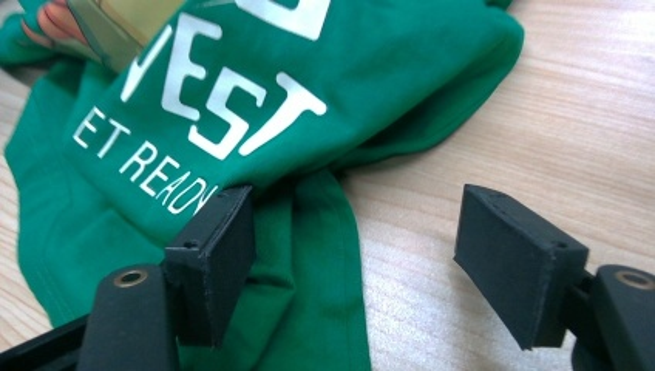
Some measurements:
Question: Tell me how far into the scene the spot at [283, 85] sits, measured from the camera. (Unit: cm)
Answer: around 9.8 centimetres

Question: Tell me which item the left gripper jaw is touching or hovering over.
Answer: the green printed fabric

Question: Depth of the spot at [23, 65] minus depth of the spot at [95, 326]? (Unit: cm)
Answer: around 15.6 centimetres

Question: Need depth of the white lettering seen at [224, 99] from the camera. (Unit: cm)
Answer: around 10.1 centimetres

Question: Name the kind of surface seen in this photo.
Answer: a light wood-grain surface

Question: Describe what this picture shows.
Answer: Two black gripper jaws are open above a crumpled green cloth with white printed letters, lying on a light wood-grain surface.

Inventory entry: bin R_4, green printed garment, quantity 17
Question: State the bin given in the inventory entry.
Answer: R_4

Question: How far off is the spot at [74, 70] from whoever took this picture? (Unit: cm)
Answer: around 18.1 centimetres

